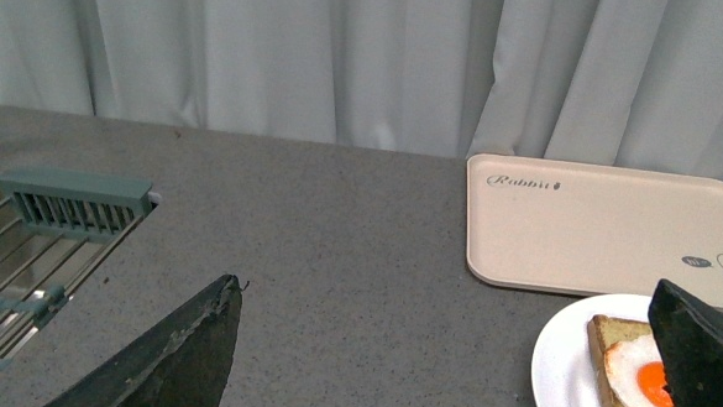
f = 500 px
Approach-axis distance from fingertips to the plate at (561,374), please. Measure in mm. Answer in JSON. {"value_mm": 188}
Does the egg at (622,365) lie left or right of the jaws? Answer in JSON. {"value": "right"}
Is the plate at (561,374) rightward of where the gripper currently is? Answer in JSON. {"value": true}
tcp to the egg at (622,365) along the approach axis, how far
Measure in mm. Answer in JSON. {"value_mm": 187}
